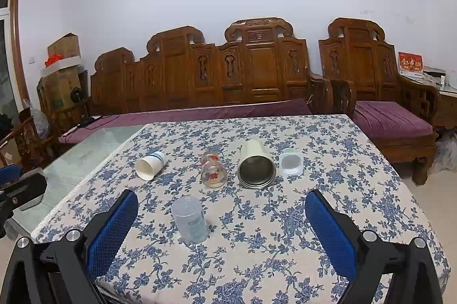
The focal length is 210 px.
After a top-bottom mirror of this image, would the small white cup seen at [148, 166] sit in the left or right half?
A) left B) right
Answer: A
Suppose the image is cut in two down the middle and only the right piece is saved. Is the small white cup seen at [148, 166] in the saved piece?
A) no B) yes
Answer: A
